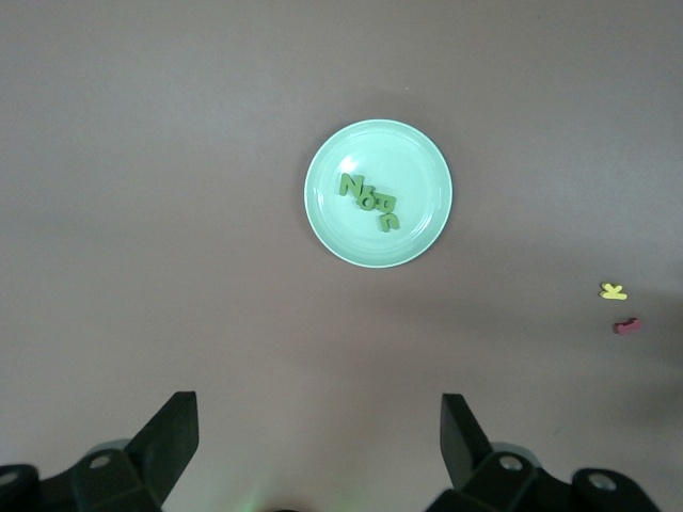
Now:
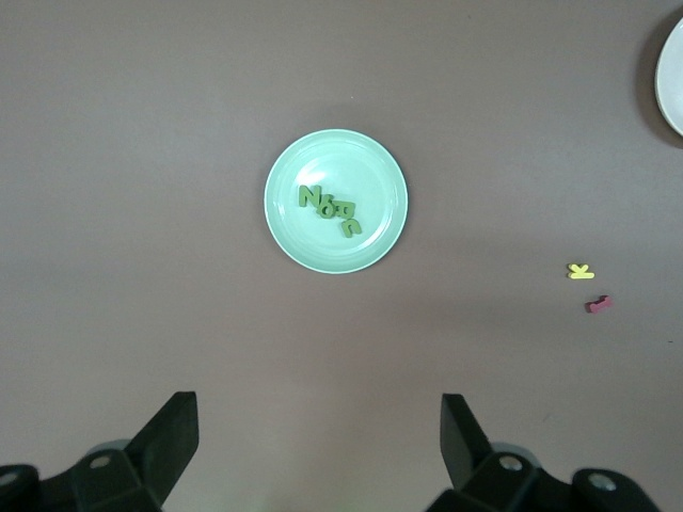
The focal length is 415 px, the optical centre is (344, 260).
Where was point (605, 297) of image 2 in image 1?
[634, 319]
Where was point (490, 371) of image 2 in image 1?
[508, 380]
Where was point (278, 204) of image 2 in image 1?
[317, 189]
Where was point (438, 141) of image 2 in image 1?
[488, 143]
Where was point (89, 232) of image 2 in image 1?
[119, 196]
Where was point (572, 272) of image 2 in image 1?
[605, 291]
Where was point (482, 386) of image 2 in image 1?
[499, 394]
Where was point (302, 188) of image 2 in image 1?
[344, 176]
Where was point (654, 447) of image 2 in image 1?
[660, 471]
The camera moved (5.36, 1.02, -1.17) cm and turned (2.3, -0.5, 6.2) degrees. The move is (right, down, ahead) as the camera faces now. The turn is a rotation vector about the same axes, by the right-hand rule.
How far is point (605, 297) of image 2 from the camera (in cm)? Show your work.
In image 1: (634, 319)
Lens distortion: small
Without the rotation = (634, 319) rotated by (-2.3, 0.5, -6.2) degrees = (647, 304)
Parallax in x = 647 - 605 = 42 px
Pixels from centre = 647 - 344 = 303 px
Depth = (focal length * move right - pixels from centre * move ahead) / parallax = (415 * 5.36 - 303 * (-1.17)) / 42 = (2224.4 - (-354.51)) / 42 = 2578.91 / 42 = 61.4 cm
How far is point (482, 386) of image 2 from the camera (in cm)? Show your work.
In image 1: (499, 394)
Lens distortion: small
Without the rotation = (499, 394) rotated by (-2.3, 0.5, -6.2) degrees = (520, 395)
Parallax in x = 520 - 482 = 38 px
Pixels from centre = 520 - 344 = 176 px
Depth = (focal length * move right - pixels from centre * move ahead) / parallax = (415 * 5.36 - 176 * (-1.17)) / 38 = (2224.4 - (-205.92)) / 38 = 2430.32 / 38 = 64.0 cm
